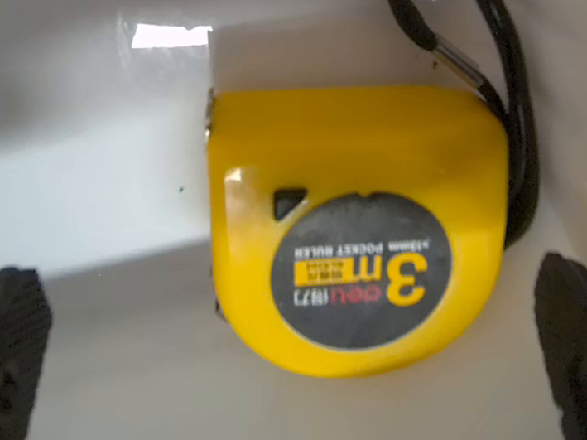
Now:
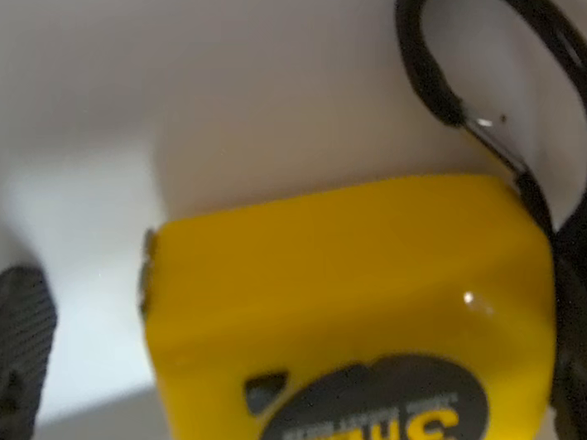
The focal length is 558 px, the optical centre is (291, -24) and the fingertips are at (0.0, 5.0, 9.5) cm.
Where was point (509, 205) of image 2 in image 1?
[472, 103]
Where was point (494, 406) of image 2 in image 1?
[456, 260]
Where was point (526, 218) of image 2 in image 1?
[485, 110]
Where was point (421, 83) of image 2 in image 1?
[401, 15]
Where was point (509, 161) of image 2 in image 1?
[472, 75]
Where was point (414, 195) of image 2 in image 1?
[399, 94]
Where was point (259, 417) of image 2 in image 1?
[281, 223]
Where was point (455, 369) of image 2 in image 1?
[429, 218]
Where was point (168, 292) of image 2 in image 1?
[225, 122]
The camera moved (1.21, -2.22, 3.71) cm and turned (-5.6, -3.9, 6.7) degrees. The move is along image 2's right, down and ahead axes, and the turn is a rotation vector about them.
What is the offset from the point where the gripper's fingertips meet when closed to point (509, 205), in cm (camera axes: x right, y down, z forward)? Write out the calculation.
Same point in image 1: (472, 103)
Lens distortion: small
With the camera's turn undone = (472, 103) rotated by (5.6, 3.9, -6.7) degrees = (522, 25)
Parallax in y = 25 − 205 = -180 px
Pixels from centre = 25 − (-24) = 49 px
Depth = (focal length × move down − pixels from centre × move ahead) / parallax = (558 × (-2.22) − 49 × 3.71) / (-180) = (-1238.76 − 181.79) / (-180) = -1420.55 / (-180) = 7.9 cm
Right of the camera ≈ 3.1 cm
Down from the camera ≈ 3.0 cm
From the fingertips = (right, down, depth) − fingertips = (3.1, 3.0, 7.9) − (0.0, 5.0, 9.5) = (3.1, -2.0, -1.6) cm
Between the fingers? no
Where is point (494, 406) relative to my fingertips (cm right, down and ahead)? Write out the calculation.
Same point in image 1: (456, 260)
Lens distortion: small
With the camera's turn undone = (456, 260) rotated by (5.6, 3.9, -6.7) degrees = (519, 178)
Parallax in y = 178 − 406 = -228 px
Pixels from centre = 178 − (-24) = 202 px
Depth = (focal length × move down − pixels from centre × move ahead) / parallax = (558 × (-2.22) − 202 × 3.71) / (-228) = (-1238.76 − 749.42) / (-228) = -1988.18 / (-228) = 8.7 cm
Right of the camera ≈ 3.2 cm
Down from the camera ≈ 6.3 cm
From the fingertips = (right, down, depth) − fingertips = (3.2, 6.3, 8.7) − (0.0, 5.0, 9.5) = (3.2, 1.3, -0.8) cm
Between the fingers? maybe
